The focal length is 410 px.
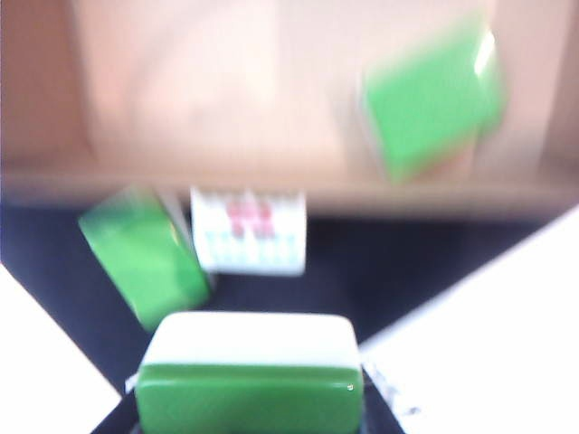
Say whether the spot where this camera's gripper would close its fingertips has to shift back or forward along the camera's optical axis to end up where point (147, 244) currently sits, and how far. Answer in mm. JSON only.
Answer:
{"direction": "forward", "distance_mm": 67}

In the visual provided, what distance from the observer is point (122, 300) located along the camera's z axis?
193mm

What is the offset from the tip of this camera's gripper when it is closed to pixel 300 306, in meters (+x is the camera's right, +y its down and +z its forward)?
(0.011, 0.004, 0.098)

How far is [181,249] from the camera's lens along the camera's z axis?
0.16 metres

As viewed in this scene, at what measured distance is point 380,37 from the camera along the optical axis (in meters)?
0.16

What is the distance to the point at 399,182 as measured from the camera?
0.16 metres

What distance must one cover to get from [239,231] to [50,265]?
9.7cm

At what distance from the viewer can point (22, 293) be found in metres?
0.20

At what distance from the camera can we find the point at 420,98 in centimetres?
14.4

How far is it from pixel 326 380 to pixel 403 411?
154 millimetres

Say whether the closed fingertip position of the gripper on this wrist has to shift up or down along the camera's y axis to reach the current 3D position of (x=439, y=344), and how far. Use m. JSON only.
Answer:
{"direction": "down", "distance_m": 0.023}

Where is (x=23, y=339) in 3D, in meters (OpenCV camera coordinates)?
(-0.134, 0.059, 0.201)

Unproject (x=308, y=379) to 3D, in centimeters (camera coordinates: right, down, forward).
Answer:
(0.2, 3.1, 7.8)

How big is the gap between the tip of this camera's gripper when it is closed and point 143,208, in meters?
0.09

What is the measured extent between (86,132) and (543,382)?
9.48 inches

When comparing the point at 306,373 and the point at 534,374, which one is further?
the point at 534,374

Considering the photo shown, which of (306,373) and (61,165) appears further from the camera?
(61,165)

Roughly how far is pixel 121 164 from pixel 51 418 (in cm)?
14.3

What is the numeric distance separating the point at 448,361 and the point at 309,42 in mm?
159

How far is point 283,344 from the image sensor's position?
8.5 centimetres

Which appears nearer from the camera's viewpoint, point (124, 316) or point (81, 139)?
point (81, 139)

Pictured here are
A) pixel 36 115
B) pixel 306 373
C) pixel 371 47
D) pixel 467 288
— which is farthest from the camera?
pixel 467 288

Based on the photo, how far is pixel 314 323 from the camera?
9.2cm

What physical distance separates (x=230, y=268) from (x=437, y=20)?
12.4cm

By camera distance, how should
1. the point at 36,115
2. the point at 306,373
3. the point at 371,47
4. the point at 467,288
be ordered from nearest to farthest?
the point at 306,373
the point at 36,115
the point at 371,47
the point at 467,288

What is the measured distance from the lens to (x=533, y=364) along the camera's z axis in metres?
0.20

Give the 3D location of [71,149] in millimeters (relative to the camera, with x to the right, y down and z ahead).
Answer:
(-88, -27, 160)
